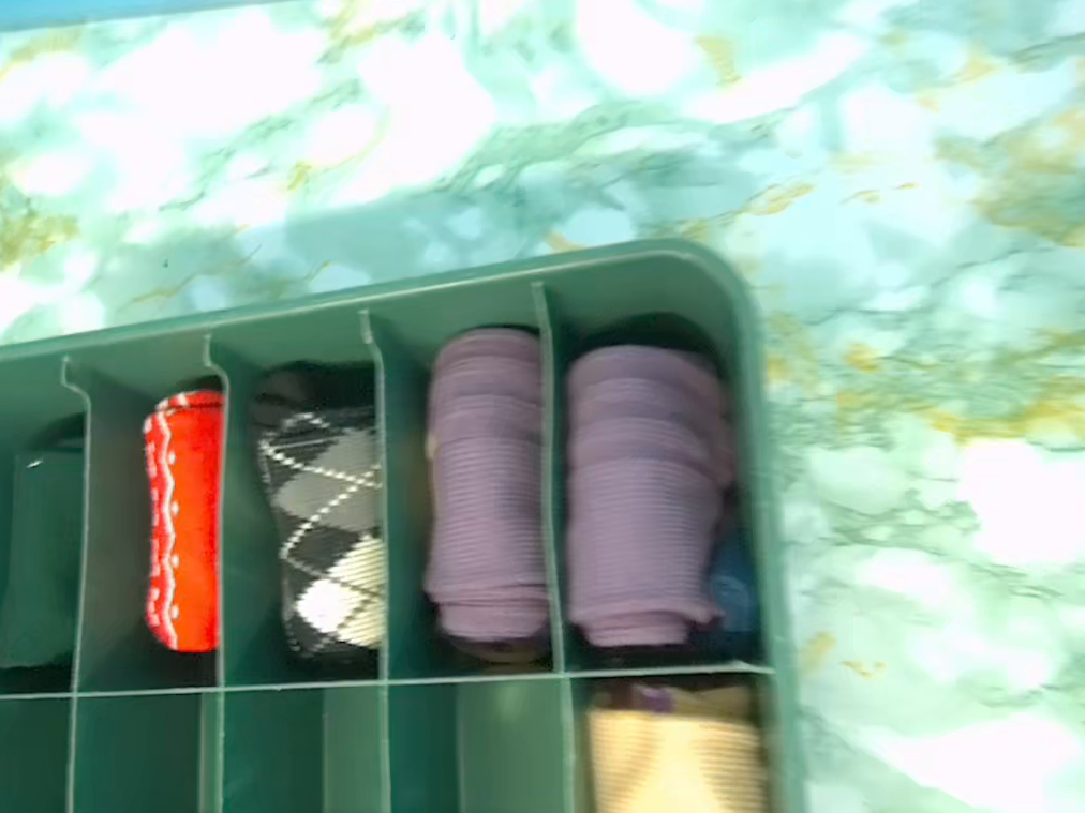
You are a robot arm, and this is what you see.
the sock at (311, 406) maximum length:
10.1 cm
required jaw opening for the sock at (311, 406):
3.6 cm
